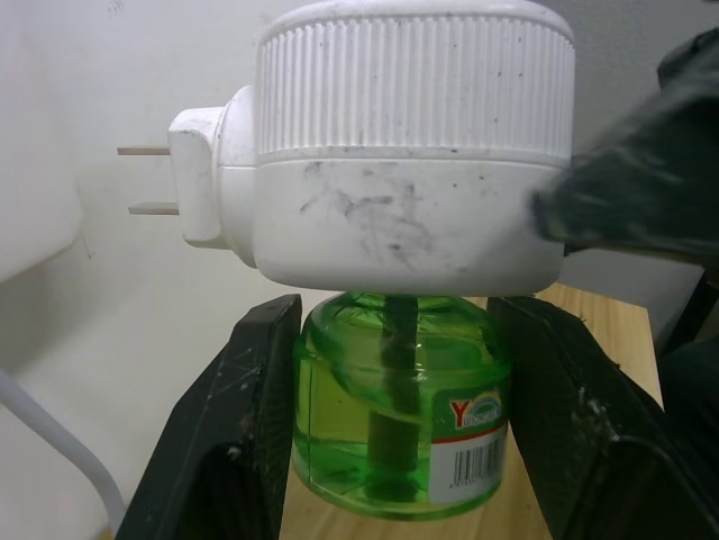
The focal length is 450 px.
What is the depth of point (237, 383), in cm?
6.5
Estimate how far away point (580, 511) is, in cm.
6.1
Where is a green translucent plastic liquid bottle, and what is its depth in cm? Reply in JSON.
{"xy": [402, 376], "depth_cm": 6.9}
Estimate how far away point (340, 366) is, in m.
0.07
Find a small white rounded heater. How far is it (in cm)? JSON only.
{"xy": [388, 146], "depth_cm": 5.7}
